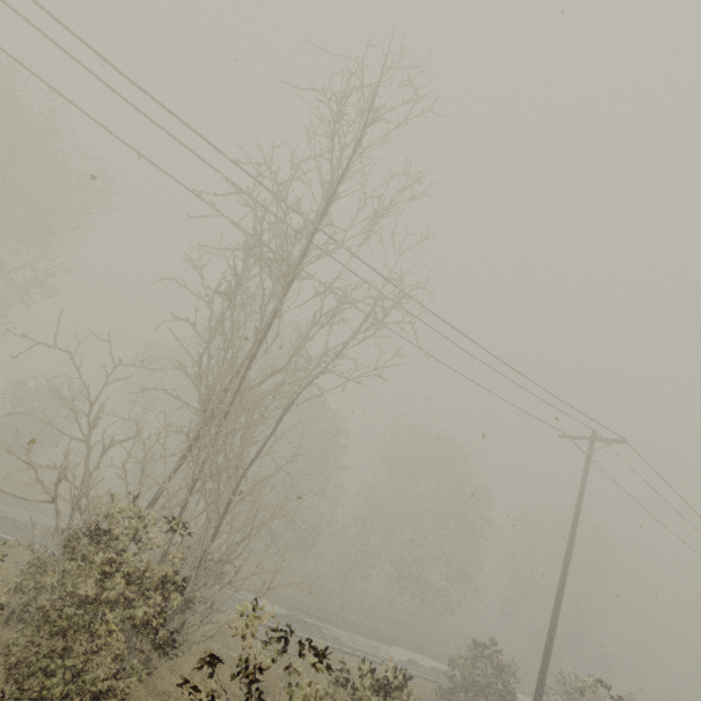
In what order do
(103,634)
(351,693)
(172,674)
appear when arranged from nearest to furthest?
(103,634)
(351,693)
(172,674)

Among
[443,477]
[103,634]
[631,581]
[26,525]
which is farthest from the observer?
[631,581]

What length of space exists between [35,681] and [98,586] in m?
1.17

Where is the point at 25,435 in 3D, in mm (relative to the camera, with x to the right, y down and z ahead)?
(-19146, 4900, 26630)

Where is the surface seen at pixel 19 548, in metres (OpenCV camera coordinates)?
(-9.72, 5.80, 13.51)

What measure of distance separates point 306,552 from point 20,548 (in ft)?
77.4

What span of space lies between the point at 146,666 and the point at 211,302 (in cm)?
817

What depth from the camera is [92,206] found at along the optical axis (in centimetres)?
3117

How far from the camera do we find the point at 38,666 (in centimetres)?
664

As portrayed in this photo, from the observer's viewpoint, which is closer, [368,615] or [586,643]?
[368,615]

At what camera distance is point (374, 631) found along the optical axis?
26.6 meters

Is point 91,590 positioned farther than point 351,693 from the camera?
No

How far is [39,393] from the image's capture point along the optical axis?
27.8 m

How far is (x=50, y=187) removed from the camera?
1074 inches

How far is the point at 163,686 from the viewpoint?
9905mm

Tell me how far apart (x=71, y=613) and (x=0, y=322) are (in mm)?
28451

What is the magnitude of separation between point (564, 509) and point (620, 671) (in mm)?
20907

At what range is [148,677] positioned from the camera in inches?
389

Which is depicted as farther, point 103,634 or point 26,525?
point 26,525
